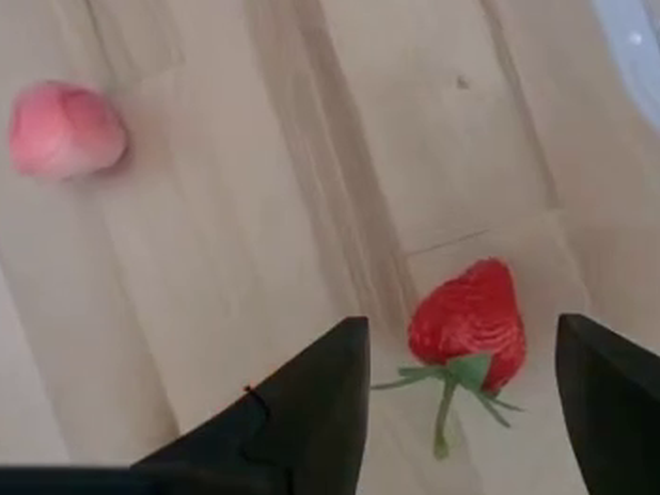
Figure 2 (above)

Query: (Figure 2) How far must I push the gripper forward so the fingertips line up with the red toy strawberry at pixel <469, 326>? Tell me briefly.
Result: 37 mm forward.
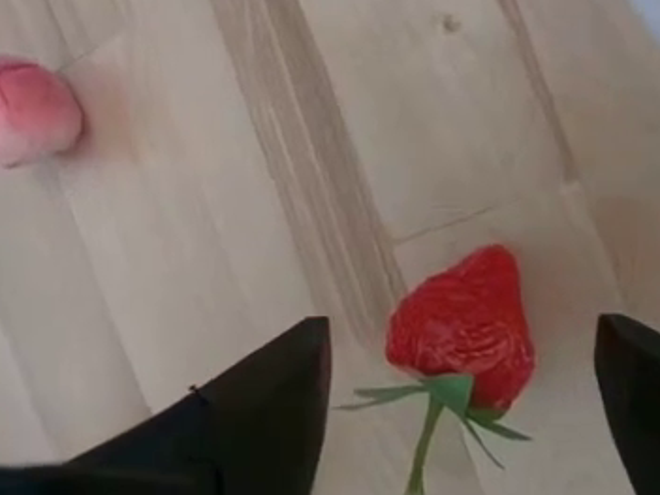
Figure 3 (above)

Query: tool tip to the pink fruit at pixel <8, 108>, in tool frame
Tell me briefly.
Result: 110 mm left, 33 mm up and 56 mm forward to reach the pink fruit at pixel <8, 108>.
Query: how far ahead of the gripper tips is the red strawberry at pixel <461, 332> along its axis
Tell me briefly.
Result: Still 8 mm.
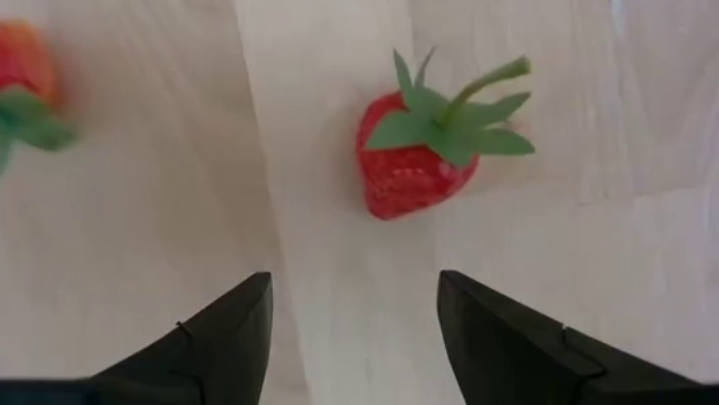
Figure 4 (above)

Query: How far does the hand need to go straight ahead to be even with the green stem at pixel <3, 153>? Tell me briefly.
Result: That'd be 20 mm.
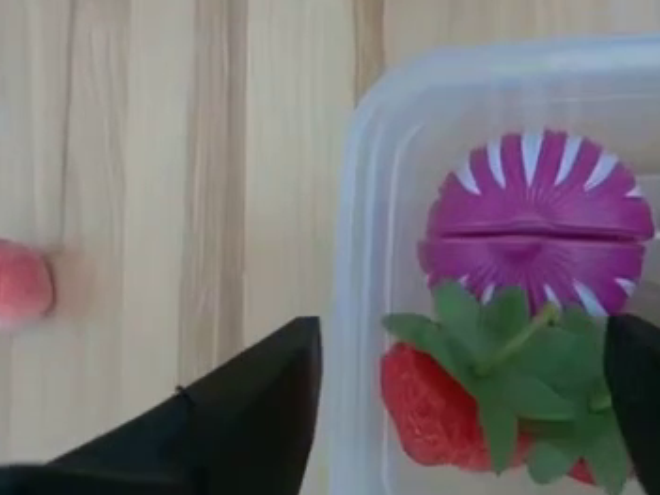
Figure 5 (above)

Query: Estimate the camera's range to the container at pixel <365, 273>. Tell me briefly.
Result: Roughly 188 mm.
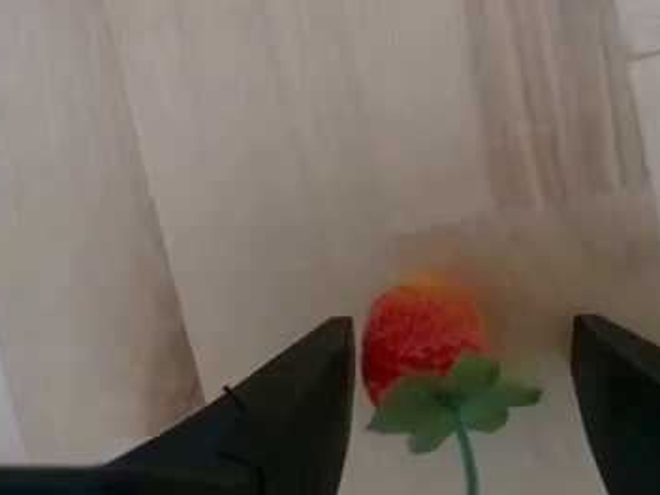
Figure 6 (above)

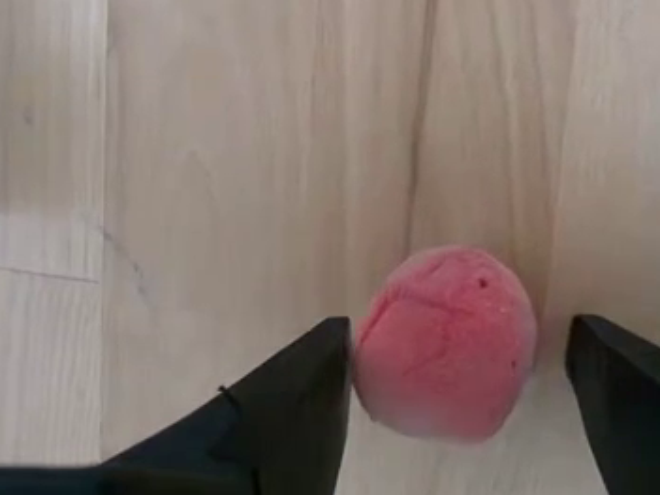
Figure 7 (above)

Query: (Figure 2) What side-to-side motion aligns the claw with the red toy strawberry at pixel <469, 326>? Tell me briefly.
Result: 6 mm right, approximately.
